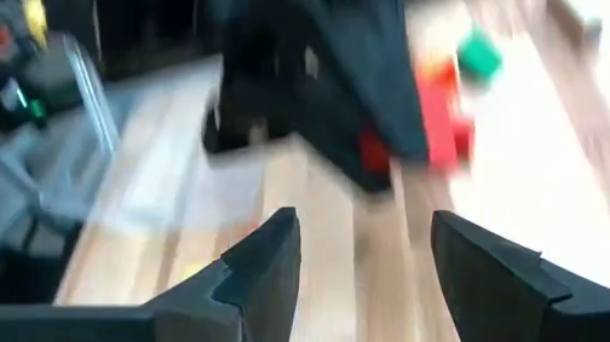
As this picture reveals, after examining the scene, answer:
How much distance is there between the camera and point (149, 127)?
1.730 ft

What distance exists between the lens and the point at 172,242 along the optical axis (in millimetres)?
397

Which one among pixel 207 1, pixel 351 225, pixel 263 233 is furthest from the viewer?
pixel 351 225

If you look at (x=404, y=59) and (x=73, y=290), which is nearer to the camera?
(x=404, y=59)

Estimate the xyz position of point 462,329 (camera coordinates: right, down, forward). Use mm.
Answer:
(35, 35, 85)

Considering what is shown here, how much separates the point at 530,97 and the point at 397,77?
23.9 cm

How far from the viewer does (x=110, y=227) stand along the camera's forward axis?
450 mm

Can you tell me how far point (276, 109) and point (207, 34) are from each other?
43 millimetres

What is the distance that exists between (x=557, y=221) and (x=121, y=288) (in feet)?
1.247

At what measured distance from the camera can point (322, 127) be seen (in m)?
0.155

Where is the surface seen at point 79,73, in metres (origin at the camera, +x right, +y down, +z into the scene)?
(-0.278, -0.122, 0.501)

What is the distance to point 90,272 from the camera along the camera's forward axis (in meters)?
0.424

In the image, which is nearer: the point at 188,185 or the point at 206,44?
the point at 206,44

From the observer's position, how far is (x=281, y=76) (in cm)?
17.1

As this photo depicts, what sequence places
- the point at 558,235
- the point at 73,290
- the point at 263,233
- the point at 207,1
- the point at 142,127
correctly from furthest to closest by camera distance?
the point at 142,127
the point at 73,290
the point at 558,235
the point at 207,1
the point at 263,233

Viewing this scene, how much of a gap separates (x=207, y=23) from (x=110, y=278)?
332 millimetres

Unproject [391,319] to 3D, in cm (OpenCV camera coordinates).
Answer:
(6.0, 10.2, 26.9)

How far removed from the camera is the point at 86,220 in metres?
0.474

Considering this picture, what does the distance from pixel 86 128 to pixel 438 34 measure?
0.462 meters

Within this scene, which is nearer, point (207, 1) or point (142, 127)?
point (207, 1)

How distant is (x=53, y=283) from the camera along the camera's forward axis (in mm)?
439

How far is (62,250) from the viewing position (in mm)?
462

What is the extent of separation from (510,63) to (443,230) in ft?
1.019
